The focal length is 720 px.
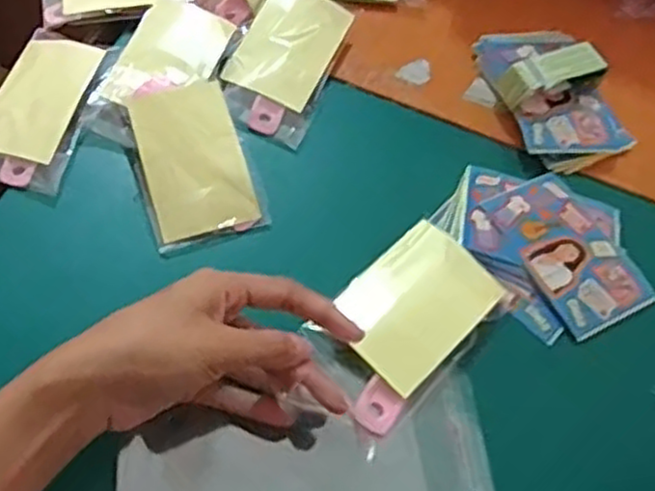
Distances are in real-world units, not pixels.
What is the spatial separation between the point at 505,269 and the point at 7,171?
29.8cm

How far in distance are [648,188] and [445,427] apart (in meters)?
0.216

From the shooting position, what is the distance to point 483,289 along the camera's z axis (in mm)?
426

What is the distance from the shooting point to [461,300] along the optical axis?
422mm

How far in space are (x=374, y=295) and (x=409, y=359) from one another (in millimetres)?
38

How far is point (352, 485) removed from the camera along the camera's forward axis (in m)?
0.429

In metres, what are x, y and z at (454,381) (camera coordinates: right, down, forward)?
(0.062, 0.069, 0.412)

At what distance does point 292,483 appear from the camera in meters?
0.436

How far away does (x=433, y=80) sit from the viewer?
1.668 ft

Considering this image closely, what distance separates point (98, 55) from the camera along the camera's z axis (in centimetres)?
43.9

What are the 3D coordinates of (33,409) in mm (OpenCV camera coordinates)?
(-123, 68, 291)

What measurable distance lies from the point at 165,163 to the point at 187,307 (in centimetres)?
12.3

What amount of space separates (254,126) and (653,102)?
272 millimetres

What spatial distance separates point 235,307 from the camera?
0.354 m

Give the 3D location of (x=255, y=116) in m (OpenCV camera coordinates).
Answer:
(-0.049, -0.085, 0.462)

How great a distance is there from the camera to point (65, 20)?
1.511 feet

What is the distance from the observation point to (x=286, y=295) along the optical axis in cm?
35.9
